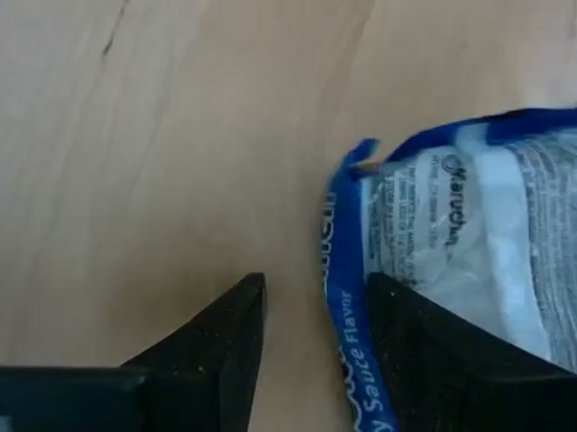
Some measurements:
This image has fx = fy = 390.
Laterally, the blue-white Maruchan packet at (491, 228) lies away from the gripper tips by 4.1 cm right.
